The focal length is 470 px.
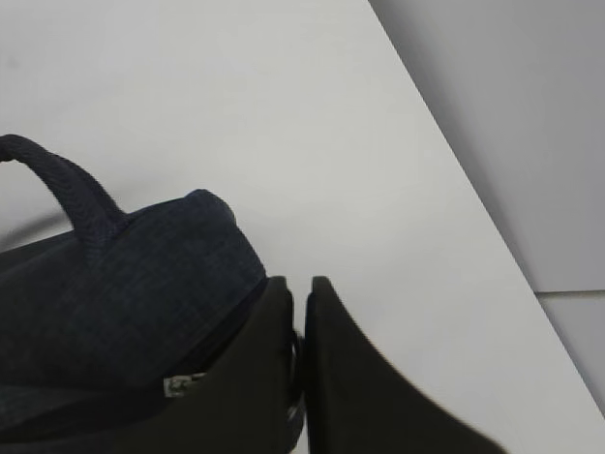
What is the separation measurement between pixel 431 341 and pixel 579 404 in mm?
173

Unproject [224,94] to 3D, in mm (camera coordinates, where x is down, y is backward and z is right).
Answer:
(-112, -397, -66)

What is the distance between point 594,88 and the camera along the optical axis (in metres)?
0.334

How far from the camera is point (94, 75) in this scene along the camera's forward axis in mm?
363

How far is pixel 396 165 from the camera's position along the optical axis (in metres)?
0.444

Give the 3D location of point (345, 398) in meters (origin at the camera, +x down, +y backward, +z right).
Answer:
(0.025, -0.070, 0.006)

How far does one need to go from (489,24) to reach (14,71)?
1.200 feet

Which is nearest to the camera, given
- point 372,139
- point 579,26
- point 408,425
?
point 408,425

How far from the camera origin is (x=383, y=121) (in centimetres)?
44.8

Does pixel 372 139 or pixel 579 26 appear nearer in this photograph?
pixel 579 26

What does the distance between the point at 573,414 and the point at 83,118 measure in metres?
0.504

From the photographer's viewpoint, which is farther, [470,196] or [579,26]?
[470,196]

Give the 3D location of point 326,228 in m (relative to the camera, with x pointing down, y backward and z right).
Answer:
(0.002, -0.407, 0.021)

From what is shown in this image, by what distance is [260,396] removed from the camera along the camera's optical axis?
0.232 ft

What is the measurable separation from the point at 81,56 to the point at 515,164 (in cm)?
37.1

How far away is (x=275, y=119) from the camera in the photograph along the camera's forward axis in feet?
1.343

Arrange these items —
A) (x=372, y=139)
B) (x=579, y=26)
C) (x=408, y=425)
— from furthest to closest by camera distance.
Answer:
(x=372, y=139) > (x=579, y=26) > (x=408, y=425)

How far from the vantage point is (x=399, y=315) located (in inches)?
16.33

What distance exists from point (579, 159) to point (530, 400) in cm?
22.4

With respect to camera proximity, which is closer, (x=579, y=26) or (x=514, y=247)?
(x=579, y=26)

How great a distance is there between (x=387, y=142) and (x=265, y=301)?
367mm

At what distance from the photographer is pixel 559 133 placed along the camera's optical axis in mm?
374

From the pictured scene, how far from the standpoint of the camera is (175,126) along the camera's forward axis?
0.377m
